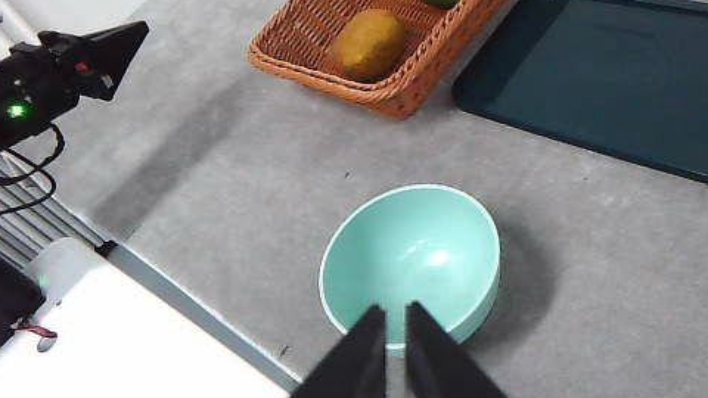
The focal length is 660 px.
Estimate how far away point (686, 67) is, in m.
0.51
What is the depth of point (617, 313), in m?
0.41
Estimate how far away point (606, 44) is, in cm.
54.9
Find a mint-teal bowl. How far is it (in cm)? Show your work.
Location: (421, 242)
Edges: (318, 286), (499, 251)
Span in the image = √((499 - 318)² + (286 - 251)²) = 184 px
Actual span ≈ 11.9 cm
Distance = focal length · actual span / span in the image = 660 · 11.9 / 184 = 42.7 cm
